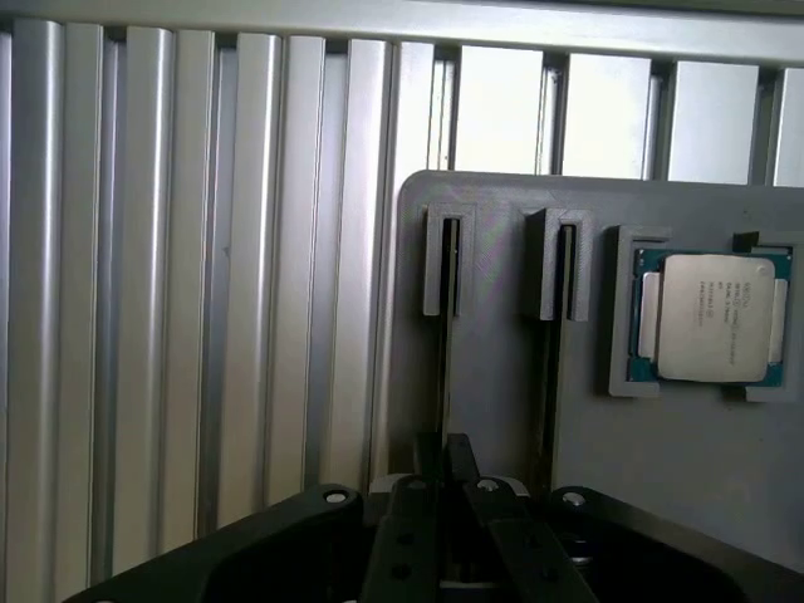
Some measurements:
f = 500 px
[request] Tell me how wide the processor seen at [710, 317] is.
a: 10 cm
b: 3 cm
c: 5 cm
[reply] c
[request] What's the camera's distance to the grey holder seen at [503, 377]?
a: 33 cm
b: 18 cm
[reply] b
